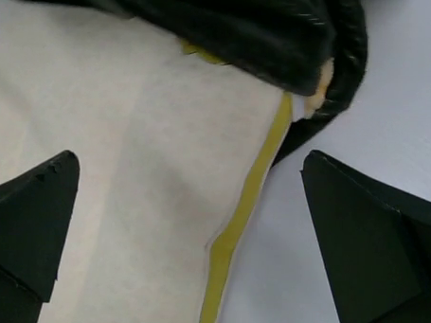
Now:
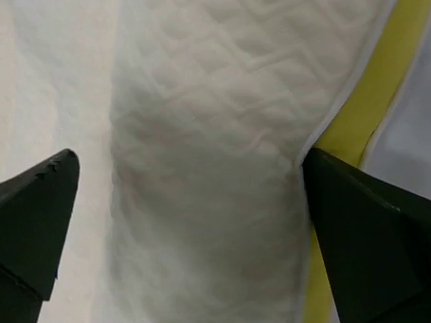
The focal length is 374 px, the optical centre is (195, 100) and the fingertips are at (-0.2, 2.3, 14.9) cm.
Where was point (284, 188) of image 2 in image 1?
[194, 265]
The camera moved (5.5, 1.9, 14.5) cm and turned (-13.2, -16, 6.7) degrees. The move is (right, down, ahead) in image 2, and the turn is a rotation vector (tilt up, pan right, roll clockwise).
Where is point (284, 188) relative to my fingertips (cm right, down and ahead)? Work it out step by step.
In image 1: (194, 265)
Lens distortion: small
Corrected for the turn = (194, 265) rotated by (13.2, 16, -6.7) degrees = (312, 168)
Parallax in x = 312 - 284 = 28 px
Pixels from centre = 312 - 195 = 117 px
Depth = (focal length × move right - pixels from centre × move ahead) / parallax = (374 × 5.5 - 117 × 14.5) / 28 = (2057 - 1696.5) / 28 = 360.5 / 28 = 12.9 cm
Right of the camera = (x - centre x) × depth / focal length = (284 - 195) × 12.9 / 374 = 3.1 cm
Down from the camera = (y - centre y) × depth / focal length = (188 - 100) × 12.9 / 374 = 3.0 cm
Offset = (right, down, depth) - fingertips = (3.1, 3.0, 12.9) - (-0.2, 2.3, 14.9) = (3.3, 0.7, -2.0) cm
Would closing now pinch that exact spot? maybe
